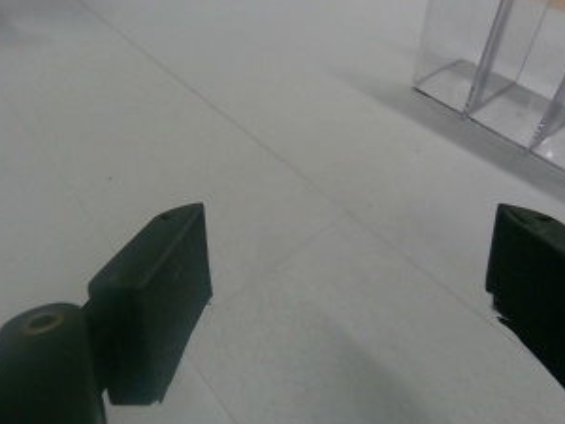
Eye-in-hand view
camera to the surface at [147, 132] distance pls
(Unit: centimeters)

roughly 24.0 cm

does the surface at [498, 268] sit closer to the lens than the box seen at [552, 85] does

yes

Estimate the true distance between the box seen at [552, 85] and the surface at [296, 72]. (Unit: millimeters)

roughly 154 mm

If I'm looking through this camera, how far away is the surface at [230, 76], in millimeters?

roughly 277 mm

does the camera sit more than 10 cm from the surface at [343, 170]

yes

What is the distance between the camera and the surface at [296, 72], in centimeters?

roughly 27.6 cm

